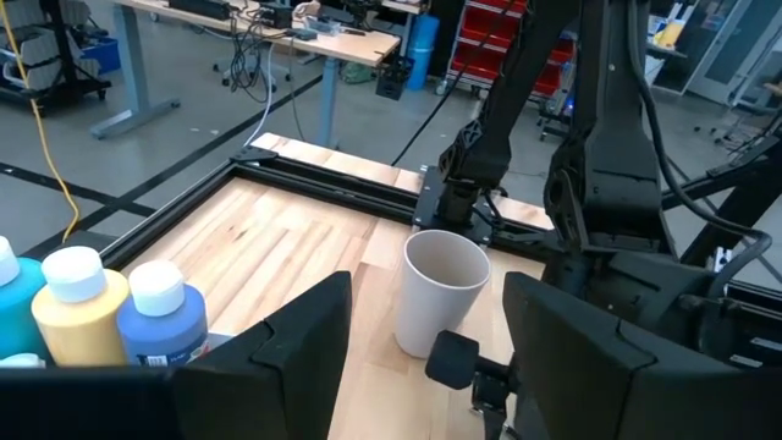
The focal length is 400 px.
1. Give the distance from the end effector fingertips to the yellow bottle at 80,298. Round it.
23 cm.
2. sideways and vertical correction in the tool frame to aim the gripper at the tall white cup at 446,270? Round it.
4 cm to the right; 13 cm down.
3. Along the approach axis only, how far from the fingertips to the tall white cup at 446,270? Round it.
27 cm.
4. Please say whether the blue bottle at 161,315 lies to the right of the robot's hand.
No.
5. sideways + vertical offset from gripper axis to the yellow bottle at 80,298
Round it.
20 cm to the left; 7 cm down.
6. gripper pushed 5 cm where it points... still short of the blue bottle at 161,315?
Yes.
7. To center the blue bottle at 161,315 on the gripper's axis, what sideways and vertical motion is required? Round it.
15 cm to the left; 8 cm down.
